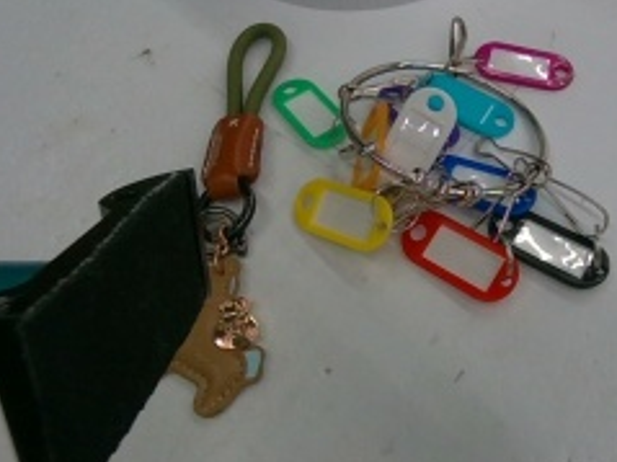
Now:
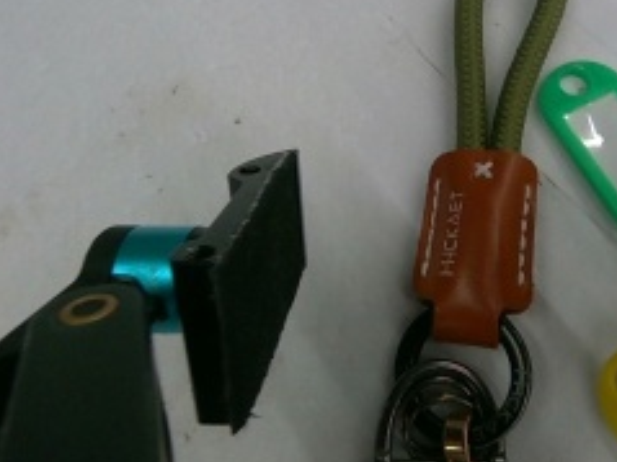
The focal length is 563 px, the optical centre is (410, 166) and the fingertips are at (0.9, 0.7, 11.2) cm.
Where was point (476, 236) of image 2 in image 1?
[230, 151]
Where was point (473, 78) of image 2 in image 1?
[235, 91]
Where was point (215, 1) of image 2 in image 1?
[100, 78]
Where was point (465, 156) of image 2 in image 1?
[226, 119]
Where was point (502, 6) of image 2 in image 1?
[254, 60]
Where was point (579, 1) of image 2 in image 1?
[296, 54]
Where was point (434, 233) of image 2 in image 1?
[211, 155]
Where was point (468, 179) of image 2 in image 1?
[226, 128]
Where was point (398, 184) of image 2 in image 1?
[199, 143]
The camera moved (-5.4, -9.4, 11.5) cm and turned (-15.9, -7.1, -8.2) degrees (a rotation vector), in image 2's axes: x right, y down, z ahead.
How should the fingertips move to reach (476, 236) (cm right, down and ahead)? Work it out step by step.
Same point in image 1: (230, 151)
Lens distortion: small
Corrected for the turn = (230, 151) rotated by (15.9, 7.1, 8.2) degrees = (313, -29)
Disparity in y = -29 - 236 = -265 px
Pixels from centre = -29 - 166 = -195 px
Depth = (focal length × move down - pixels from centre × move ahead) / disparity = (563 × (-9.4) - (-195) × 11.5) / (-265) = (-5292.2 - (-2242.5)) / (-265) = -3049.7 / (-265) = 11.5 cm
Right of the camera = (x - centre x) × depth / focal length = (476 - 410) × 11.5 / 563 = 1.3 cm
Down from the camera = (y - centre y) × depth / focal length = (236 - 166) × 11.5 / 563 = 1.4 cm
Offset = (right, down, depth) - fingertips = (1.3, 1.4, 11.5) - (0.9, 0.7, 11.2) = (0.4, 0.7, 0.3) cm
Between the fingers? yes
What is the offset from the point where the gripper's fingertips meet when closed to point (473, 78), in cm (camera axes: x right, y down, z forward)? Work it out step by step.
Same point in image 1: (235, 91)
Lens distortion: small
Corrected for the turn = (235, 91) rotated by (15.9, 7.1, 8.2) degrees = (322, -95)
Disparity in y = -95 - 78 = -173 px
Pixels from centre = -95 - 166 = -261 px
Depth = (focal length × move down - pixels from centre × move ahead) / disparity = (563 × (-9.4) - (-261) × 11.5) / (-173) = (-5292.2 - (-3001.5)) / (-173) = -2290.7 / (-173) = 13.2 cm
Right of the camera = (x - centre x) × depth / focal length = (473 - 410) × 13.2 / 563 = 1.5 cm
Down from the camera = (y - centre y) × depth / focal length = (78 - 166) × 13.2 / 563 = -2.1 cm
Offset = (right, down, depth) - fingertips = (1.5, -2.1, 13.2) - (0.9, 0.7, 11.2) = (0.6, -2.8, 2.0) cm
Between the fingers? no
